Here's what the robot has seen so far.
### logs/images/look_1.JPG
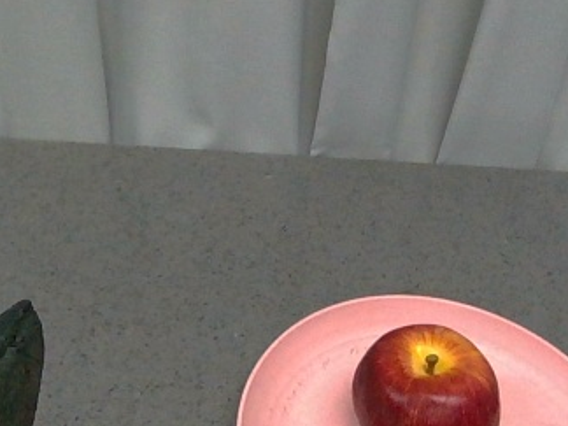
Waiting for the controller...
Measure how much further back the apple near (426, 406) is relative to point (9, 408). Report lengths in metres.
0.271 m
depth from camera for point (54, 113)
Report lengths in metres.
0.676 m
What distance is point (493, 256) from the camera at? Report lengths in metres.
0.589 m
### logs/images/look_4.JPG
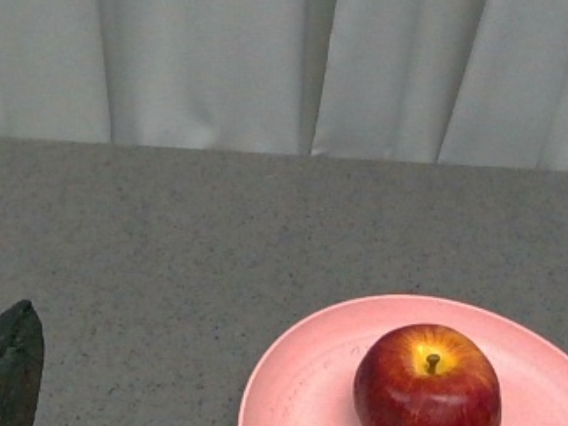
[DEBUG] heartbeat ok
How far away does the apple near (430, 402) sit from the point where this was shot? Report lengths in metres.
0.358 m
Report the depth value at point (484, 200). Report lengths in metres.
0.657 m
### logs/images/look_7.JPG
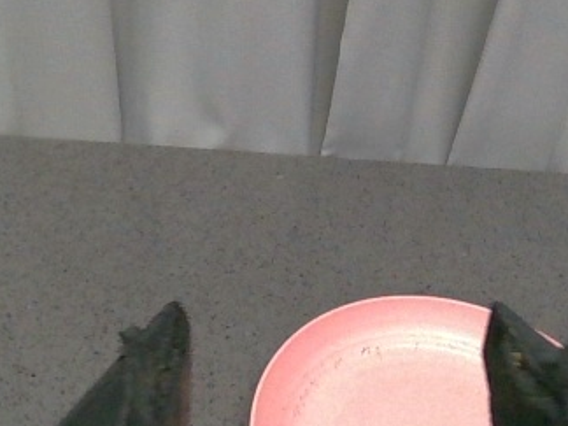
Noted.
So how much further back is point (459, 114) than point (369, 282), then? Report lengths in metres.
0.132 m
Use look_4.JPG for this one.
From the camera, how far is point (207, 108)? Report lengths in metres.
0.676 m
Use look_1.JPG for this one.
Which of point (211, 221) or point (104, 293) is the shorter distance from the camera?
Point (104, 293)
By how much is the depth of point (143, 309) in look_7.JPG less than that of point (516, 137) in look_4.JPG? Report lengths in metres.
0.182 m
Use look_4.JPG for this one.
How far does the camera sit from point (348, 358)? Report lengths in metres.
0.462 m
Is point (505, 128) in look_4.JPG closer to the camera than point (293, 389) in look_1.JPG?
Nope
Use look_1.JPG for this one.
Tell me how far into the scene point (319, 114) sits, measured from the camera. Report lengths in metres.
0.667 m
